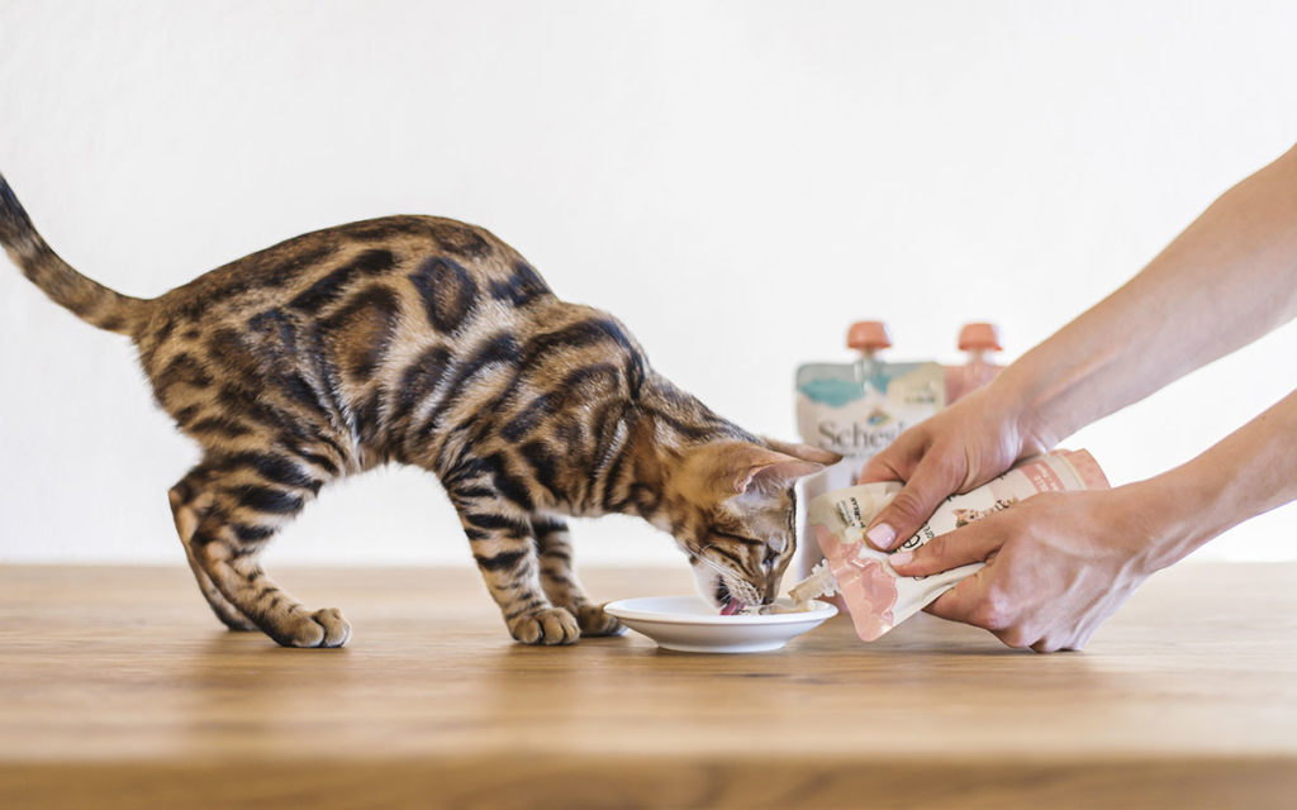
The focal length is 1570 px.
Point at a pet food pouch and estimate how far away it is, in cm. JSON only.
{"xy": [872, 563], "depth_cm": 78.9}
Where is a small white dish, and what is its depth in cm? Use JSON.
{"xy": [712, 625], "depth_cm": 74.9}
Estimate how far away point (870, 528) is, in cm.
80.5
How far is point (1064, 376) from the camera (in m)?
0.856
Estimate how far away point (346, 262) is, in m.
0.889
